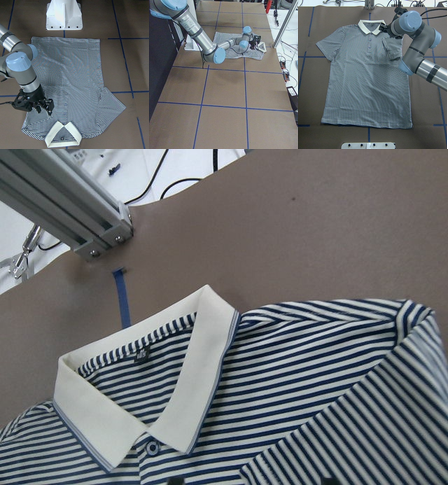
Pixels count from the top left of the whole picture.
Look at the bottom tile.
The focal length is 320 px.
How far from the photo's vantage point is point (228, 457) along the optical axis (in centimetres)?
23.3

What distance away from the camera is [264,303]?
266 mm

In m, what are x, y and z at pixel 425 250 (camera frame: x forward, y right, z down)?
(0.231, 0.143, -0.047)

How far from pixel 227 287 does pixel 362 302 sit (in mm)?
111

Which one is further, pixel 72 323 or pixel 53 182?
pixel 72 323

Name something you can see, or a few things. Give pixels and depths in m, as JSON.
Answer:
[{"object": "collar", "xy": [175, 380], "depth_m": 0.268}]

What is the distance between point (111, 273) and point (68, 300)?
0.059 m

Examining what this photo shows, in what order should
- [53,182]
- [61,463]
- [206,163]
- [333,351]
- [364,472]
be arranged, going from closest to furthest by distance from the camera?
[364,472] → [333,351] → [53,182] → [61,463] → [206,163]

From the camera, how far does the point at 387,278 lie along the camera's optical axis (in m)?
0.235

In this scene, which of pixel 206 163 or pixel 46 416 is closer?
pixel 46 416

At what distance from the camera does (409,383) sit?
197 mm

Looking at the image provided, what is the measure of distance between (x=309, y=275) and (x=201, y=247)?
0.108m

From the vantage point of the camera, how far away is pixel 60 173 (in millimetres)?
258

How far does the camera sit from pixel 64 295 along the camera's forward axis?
1.174 ft

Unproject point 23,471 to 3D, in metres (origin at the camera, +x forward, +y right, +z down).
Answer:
(0.298, -0.186, 0.144)

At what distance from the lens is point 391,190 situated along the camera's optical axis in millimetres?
255

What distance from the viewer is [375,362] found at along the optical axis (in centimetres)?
21.6

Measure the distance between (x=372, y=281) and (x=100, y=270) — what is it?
0.267 metres
